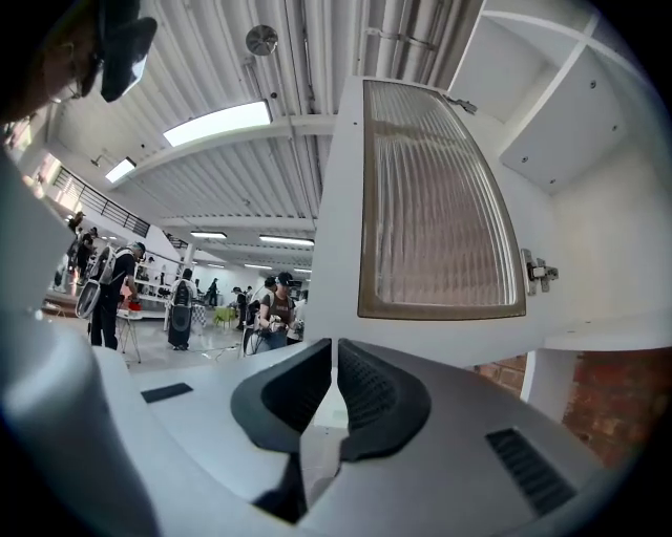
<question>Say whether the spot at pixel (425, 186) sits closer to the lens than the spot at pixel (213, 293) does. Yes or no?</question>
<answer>Yes.</answer>
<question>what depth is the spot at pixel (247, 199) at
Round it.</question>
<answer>2.5 meters.</answer>
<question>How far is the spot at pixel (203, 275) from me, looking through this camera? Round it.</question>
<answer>3.9 meters.</answer>
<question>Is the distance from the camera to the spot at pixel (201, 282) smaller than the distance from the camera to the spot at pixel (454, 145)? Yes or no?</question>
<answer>No.</answer>
